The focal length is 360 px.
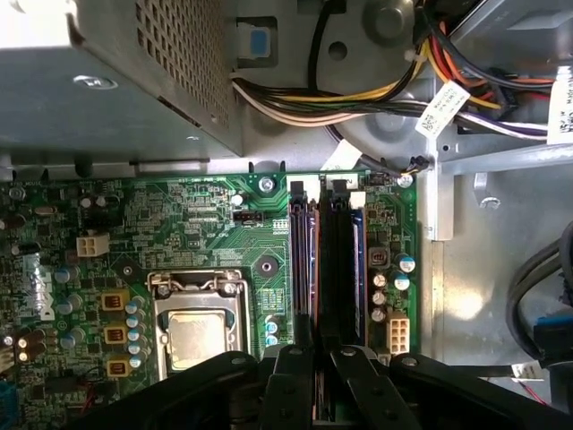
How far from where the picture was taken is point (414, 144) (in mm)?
194

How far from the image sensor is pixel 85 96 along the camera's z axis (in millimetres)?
64

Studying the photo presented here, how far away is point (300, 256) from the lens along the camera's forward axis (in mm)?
179

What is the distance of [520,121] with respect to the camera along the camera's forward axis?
177 mm

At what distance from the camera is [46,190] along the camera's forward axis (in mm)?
187

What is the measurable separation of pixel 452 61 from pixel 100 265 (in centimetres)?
19.7

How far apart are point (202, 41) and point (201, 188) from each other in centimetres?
8.8

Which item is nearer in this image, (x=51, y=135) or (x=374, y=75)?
(x=51, y=135)

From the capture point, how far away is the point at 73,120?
8.4 centimetres

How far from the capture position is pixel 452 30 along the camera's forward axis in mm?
138

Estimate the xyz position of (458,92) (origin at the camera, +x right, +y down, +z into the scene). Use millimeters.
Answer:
(74, -55, 152)

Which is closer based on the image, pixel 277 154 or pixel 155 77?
pixel 155 77

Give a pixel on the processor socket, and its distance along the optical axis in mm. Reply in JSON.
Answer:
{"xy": [199, 332], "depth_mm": 187}

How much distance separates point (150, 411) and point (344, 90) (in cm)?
16.9

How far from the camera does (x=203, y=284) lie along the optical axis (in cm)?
18.8

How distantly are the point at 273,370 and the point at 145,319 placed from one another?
4.24 inches

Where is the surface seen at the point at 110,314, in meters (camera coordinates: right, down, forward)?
(-0.095, 0.052, 0.189)

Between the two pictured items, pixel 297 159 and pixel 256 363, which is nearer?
pixel 256 363
